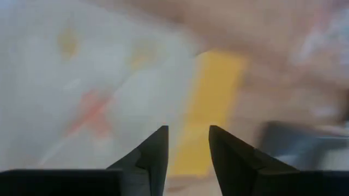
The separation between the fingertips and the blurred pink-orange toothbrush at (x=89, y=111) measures 0.14 meters.
